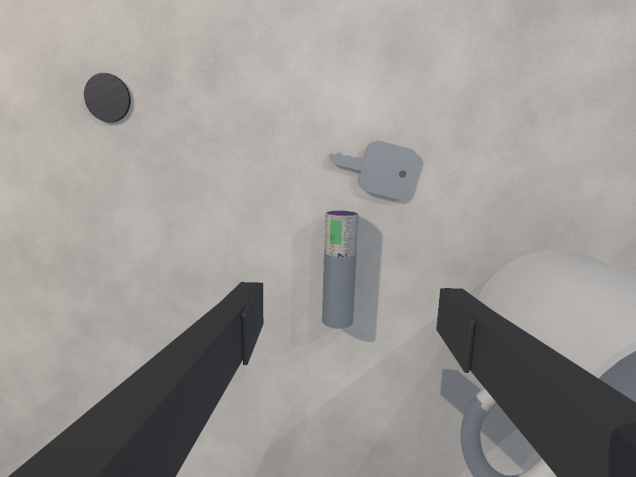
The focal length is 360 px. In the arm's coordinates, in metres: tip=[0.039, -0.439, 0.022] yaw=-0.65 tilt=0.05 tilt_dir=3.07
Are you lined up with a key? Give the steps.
Key: pixel (382, 168)
Where the gripper would land: (347, 255)
Offset right in the image ≈ 0.018 m
Offset up in the image ≈ 0.046 m
Image right, in the arm's axes = (cos(yaw), sin(yaw)) = (cos(-0.65), sin(-0.65)) = (0.796, -0.605)
Image up, in the arm's axes = (-sin(yaw), cos(yaw)) = (0.605, 0.796)
Move = offset right × image right + offset up × image up = 0.018 × (0.796, -0.605) + 0.046 × (0.605, 0.796) = (0.042, 0.026) m
Goal = tip + move = (0.039, -0.439) + (0.042, 0.026) = (0.081, -0.413) m
Length of the move = √(0.042² + 0.026²) = 0.049 m
Lined up (within 0.02 m)? 0.049 ≥ 0.02, so no
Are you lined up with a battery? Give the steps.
Battery: pixel (339, 268)
Where the gripper would land: (347, 255)
Offset right in the image ≈ -0.003 m
Offset up in the image ≈ -0.007 m
Image right, in the arm's axes = (cos(yaw), sin(yaw)) = (cos(-0.65), sin(-0.65)) = (0.796, -0.605)
Image up, in the arm's axes = (-sin(yaw), cos(yaw)) = (0.605, 0.796)
Move = offset right × image right + offset up × image up = -0.003 × (0.796, -0.605) + (-0.007) × (0.605, 0.796) = (-0.007, -0.004) m
Goal = tip + move = (0.039, -0.439) + (-0.007, -0.004) = (0.032, -0.443) m
Length of the move = √((-0.007)² + (-0.004)²) = 0.008 m
Lined up (within 0.02 m)? 0.008 < 0.02, so yes
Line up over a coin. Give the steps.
Coin: pixel (107, 97)
Where the gripper would land: (347, 255)
Offset right in the image ≈ -0.135 m
Offset up in the image ≈ 0.080 m
Image right, in the arm's axes = (cos(yaw), sin(yaw)) = (cos(-0.65), sin(-0.65)) = (0.796, -0.605)
Image up, in the arm's axes = (-sin(yaw), cos(yaw)) = (0.605, 0.796)
Move = offset right × image right + offset up × image up = -0.135 × (0.796, -0.605) + 0.080 × (0.605, 0.796) = (-0.059, 0.145) m
Goal = tip + move = (0.039, -0.439) + (-0.059, 0.145) = (-0.020, -0.294) m
Length of the move = √((-0.059)² + 0.145²) = 0.157 m
Lined up before moving (within 0.02 m)? 0.157 ≥ 0.02, so no
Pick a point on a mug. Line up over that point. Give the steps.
Mug: pixel (566, 321)
Where the gripper would land: (347, 255)
Offset right in the image ≈ 0.088 m
Offset up in the image ≈ -0.011 m
Image right, in the arm's axes = (cos(yaw), sin(yaw)) = (cos(-0.65), sin(-0.65)) = (0.796, -0.605)
Image up, in the arm's axes = (-sin(yaw), cos(yaw)) = (0.605, 0.796)
Move = offset right × image right + offset up × image up = 0.088 × (0.796, -0.605) + (-0.011) × (0.605, 0.796) = (0.063, -0.062) m
Goal = tip + move = (0.039, -0.439) + (0.063, -0.062) = (0.102, -0.501) m
Length of the move = √(0.063² + (-0.062)²) = 0.088 m
Lined up before moving (within 0.02 m)? 0.088 ≥ 0.02, so no
